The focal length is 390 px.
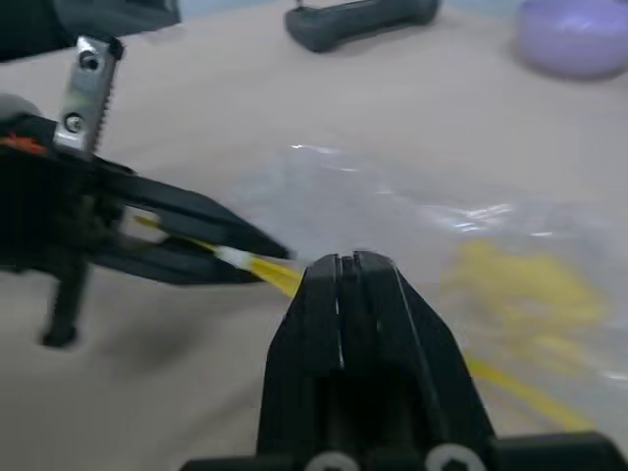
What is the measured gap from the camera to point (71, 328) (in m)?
0.154

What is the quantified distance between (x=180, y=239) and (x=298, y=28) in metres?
0.383

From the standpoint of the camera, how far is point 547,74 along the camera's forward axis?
0.417 metres

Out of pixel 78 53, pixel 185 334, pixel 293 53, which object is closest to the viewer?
pixel 78 53

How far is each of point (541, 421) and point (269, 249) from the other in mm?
133

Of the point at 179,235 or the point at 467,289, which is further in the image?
the point at 467,289

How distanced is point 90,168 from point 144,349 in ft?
0.275

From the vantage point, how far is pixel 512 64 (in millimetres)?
437

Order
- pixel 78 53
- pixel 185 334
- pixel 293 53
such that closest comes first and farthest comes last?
pixel 78 53 < pixel 185 334 < pixel 293 53

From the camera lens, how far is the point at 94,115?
0.433 feet

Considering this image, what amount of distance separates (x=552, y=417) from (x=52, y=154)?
21.8cm

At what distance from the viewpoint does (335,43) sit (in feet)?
1.456

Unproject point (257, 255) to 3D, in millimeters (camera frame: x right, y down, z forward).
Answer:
(-21, 9, 158)

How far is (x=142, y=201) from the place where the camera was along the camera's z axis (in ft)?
0.477

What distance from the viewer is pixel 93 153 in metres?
0.138

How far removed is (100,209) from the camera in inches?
5.71

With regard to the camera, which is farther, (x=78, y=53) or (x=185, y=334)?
(x=185, y=334)

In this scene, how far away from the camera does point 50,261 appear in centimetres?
14.1

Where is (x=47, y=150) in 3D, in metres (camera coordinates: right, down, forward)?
(-0.089, -0.029, 0.132)

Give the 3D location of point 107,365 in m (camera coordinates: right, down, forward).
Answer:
(-0.088, 0.058, 0.168)

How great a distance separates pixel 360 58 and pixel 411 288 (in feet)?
1.373

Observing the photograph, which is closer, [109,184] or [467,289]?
[109,184]

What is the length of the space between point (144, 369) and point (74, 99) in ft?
0.366
